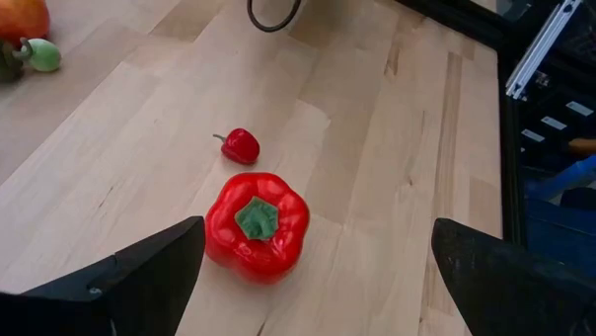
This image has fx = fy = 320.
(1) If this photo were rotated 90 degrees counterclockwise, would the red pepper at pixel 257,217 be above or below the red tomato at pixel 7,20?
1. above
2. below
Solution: 1
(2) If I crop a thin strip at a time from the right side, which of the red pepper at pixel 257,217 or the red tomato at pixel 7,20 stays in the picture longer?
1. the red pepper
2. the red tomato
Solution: 2
